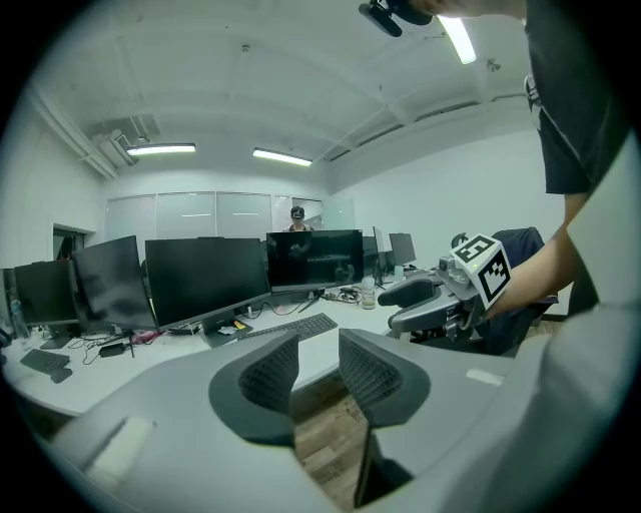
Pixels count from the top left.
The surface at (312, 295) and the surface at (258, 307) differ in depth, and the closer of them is the surface at (258, 307).
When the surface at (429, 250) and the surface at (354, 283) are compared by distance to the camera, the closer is the surface at (354, 283).
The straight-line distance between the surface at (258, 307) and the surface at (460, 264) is 92.7 centimeters.
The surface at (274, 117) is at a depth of 224.9 centimeters.
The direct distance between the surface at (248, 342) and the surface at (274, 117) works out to 357.6 centimeters.
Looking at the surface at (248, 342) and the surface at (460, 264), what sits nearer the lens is the surface at (248, 342).
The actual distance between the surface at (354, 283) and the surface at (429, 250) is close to 203.2 centimeters.
